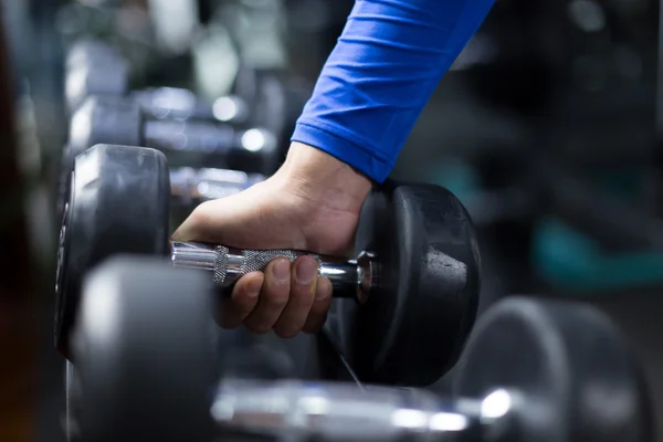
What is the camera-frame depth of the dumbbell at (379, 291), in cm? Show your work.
Edges: (57, 251), (479, 286)
True size across the line of sight ≈ 33.0 cm
Apparent size = √((479 - 57)² + (286 - 251)²) = 423 px
Focal length ≈ 740 px
Depth = focal length × true size / apparent size = 740 × 33.0 / 423 = 57.7 cm
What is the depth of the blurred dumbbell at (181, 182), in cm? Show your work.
Edges: (63, 150), (266, 178)
True size across the line of sight ≈ 23.1 cm
Apparent size = √((266 - 63)² + (178 - 150)²) = 205 px
Depth = focal length × true size / apparent size = 740 × 23.1 / 205 = 83.4 cm
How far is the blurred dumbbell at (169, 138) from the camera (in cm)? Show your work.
Edges: (68, 132), (275, 138)
True size across the line of sight ≈ 31.2 cm
Apparent size = √((275 - 68)² + (138 - 132)²) = 207 px
Depth = focal length × true size / apparent size = 740 × 31.2 / 207 = 111.5 cm
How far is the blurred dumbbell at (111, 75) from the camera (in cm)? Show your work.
Edges: (64, 94), (243, 101)
True size across the line of sight ≈ 30.8 cm
Apparent size = √((243 - 64)² + (101 - 94)²) = 179 px
Depth = focal length × true size / apparent size = 740 × 30.8 / 179 = 127.3 cm
